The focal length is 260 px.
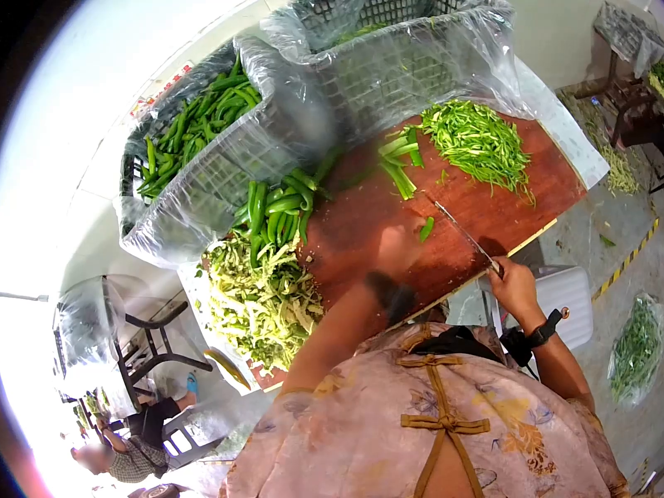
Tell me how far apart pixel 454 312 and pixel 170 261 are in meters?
1.140

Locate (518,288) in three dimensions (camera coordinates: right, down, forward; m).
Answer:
(0.290, 0.059, 0.319)

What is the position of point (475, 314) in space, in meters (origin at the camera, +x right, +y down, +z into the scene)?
(0.685, 0.319, 1.066)

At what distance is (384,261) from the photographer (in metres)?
0.429

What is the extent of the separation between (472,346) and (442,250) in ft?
0.731

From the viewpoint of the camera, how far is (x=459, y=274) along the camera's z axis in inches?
18.80

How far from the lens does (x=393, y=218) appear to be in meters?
0.526

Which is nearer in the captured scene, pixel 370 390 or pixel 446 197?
pixel 370 390

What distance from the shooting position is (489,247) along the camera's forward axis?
0.460 meters

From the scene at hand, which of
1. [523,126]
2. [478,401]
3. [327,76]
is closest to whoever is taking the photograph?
[478,401]

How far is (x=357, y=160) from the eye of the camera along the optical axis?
1.846 feet

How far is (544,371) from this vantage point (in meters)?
0.248

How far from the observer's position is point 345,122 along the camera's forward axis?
506mm

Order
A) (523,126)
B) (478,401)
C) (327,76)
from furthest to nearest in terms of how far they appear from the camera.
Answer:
(523,126), (327,76), (478,401)

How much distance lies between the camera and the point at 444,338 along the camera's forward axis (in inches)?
13.56

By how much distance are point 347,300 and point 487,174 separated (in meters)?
0.415

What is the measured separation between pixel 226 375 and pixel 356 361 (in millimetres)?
488

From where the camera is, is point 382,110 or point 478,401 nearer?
point 478,401

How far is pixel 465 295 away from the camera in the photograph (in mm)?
1143

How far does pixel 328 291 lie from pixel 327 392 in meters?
0.328

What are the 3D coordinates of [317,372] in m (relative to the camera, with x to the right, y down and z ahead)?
(-0.023, 0.161, 0.307)

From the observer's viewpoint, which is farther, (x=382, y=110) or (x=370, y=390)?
(x=382, y=110)

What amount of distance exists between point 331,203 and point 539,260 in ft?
3.765
